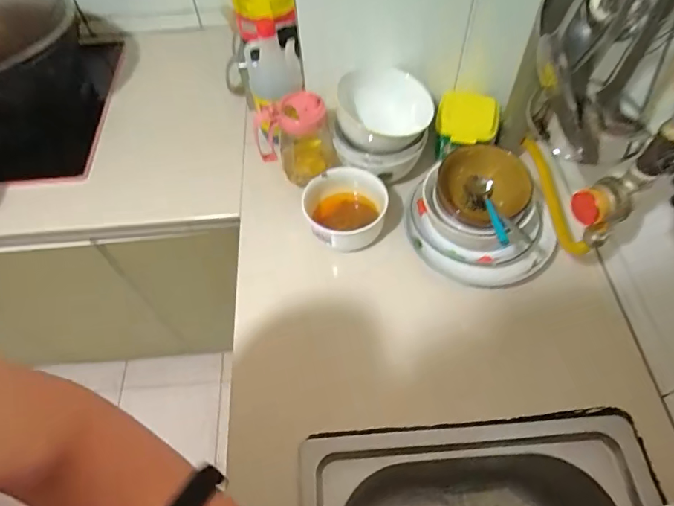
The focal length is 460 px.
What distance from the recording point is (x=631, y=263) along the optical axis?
2.173 ft

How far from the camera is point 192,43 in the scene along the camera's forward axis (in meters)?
1.096

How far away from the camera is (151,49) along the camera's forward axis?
108.7cm

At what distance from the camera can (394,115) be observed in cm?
73.8

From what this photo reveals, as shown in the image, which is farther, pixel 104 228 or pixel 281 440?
pixel 104 228

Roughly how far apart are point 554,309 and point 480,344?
120 millimetres

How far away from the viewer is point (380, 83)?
2.288 ft

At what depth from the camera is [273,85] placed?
2.703 ft

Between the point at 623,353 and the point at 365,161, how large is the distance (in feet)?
1.537

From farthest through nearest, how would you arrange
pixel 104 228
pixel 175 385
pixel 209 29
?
pixel 175 385
pixel 209 29
pixel 104 228

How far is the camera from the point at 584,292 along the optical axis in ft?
2.200

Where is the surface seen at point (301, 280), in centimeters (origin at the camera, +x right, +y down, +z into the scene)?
(-6.9, 5.3, 89.6)

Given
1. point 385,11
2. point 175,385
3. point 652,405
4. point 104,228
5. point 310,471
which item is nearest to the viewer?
point 310,471

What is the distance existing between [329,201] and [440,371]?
0.315 metres

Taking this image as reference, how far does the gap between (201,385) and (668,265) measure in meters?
1.188

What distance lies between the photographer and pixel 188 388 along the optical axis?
1.361m

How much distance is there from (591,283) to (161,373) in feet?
3.807

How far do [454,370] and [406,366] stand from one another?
7.2cm

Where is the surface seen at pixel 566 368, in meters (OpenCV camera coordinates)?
(0.339, 0.170, 0.680)

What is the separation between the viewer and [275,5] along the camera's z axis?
0.763 m

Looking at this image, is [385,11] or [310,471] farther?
[385,11]

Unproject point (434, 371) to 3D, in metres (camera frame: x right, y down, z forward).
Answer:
(0.145, 0.176, 0.686)

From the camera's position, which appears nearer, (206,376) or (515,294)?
(515,294)
